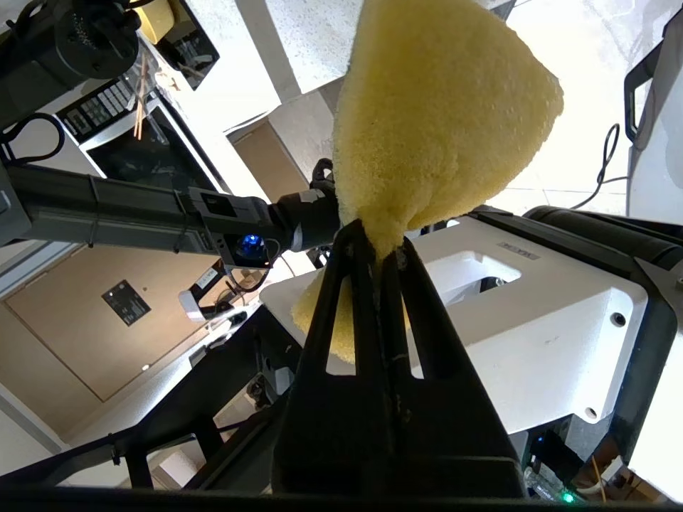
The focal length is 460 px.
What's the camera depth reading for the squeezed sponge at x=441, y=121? 114 millimetres
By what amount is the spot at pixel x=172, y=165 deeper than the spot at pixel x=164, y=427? 1105 millimetres
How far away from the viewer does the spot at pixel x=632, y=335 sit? 356 millimetres
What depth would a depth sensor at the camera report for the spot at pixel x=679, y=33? 794 millimetres
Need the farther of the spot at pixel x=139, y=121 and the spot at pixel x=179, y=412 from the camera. The spot at pixel x=139, y=121
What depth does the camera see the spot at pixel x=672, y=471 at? 341 millimetres
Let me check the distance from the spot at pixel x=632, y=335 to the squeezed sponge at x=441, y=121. 328 millimetres
